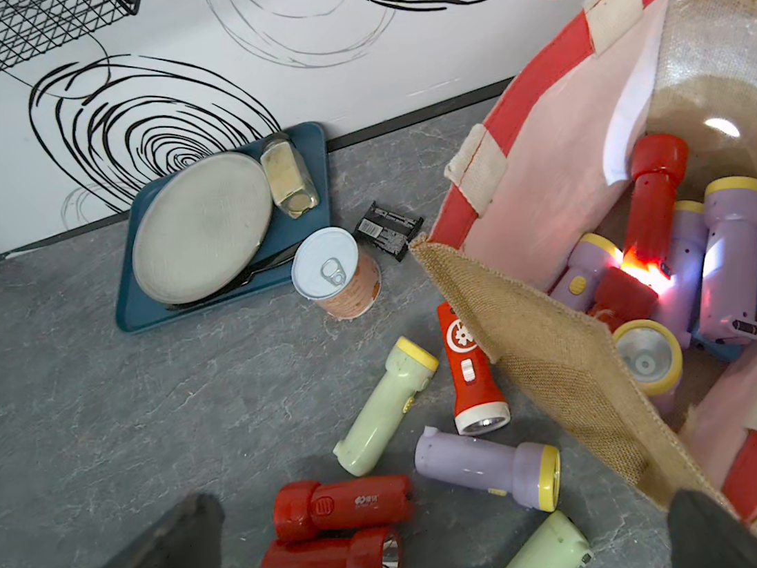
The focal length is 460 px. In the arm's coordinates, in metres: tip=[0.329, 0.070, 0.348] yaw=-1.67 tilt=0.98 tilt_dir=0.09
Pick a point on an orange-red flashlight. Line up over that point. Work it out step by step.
Orange-red flashlight: at (469, 370)
Spot straight below the gripper: (553, 517)
Offset right in the image ~ -0.063 m
Offset up in the image ~ 0.106 m
Image right, in the arm's axes = (cos(yaw), sin(yaw)) = (cos(-1.67), sin(-1.67)) = (-0.099, -0.995)
Image up, in the arm's axes = (-sin(yaw), cos(yaw)) = (0.995, -0.099)
Move = offset right * image right + offset up * image up = -0.063 * (-0.099, -0.995) + 0.106 * (0.995, -0.099) = (0.112, 0.052) m
Target = tip + move = (0.329, 0.070) + (0.112, 0.052) = (0.441, 0.122) m
Length of the move = sqrt(0.112**2 + 0.052**2) = 0.123 m
Already lined up (within 0.02 m)? 0.123 >= 0.02, so no
